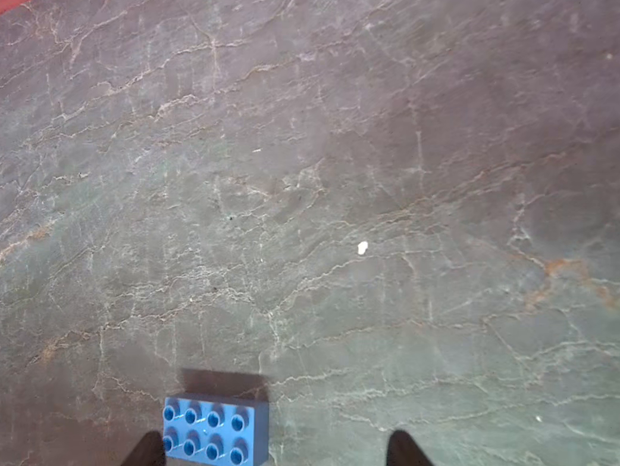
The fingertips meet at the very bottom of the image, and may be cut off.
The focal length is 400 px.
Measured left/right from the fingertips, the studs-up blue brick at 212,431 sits 1.5 inches to the left.
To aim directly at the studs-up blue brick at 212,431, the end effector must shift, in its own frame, down.
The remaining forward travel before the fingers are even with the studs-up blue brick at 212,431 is 3.8 inches.
